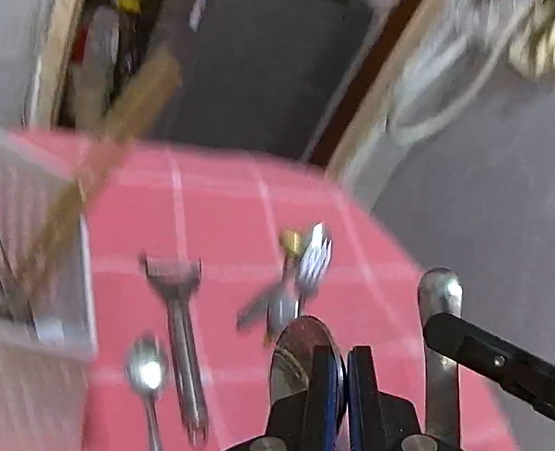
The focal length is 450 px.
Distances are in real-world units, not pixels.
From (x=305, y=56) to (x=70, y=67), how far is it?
865 millimetres

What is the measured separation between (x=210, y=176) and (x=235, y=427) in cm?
27.8

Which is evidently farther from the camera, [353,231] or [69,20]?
[69,20]

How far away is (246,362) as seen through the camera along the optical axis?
1.177 feet

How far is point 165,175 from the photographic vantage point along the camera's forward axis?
46.6 cm

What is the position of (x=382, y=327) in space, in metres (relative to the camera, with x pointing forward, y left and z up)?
(0.434, -0.104, -0.102)

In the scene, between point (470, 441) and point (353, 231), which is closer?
point (470, 441)

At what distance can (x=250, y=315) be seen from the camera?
39.0 cm

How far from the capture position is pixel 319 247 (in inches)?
19.01

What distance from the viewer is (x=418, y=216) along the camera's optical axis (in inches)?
40.61

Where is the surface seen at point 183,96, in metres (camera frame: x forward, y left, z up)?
(1.211, 0.270, 0.358)

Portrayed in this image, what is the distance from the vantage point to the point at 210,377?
33.4 cm

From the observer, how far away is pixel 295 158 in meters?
1.53

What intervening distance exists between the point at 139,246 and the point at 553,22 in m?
0.76

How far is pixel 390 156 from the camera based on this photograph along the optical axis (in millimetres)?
1074

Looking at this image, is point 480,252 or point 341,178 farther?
point 341,178

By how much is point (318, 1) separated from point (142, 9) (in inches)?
33.94

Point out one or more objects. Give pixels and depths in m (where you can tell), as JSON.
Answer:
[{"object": "steel spoon", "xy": [297, 352], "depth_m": 0.154}, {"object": "white slatted basket", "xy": [4, 370], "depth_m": 0.158}, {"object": "peeler", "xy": [183, 341], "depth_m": 0.336}, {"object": "pink checked tablecloth", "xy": [230, 202], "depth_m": 0.478}, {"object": "wooden spatula", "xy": [142, 96]}]
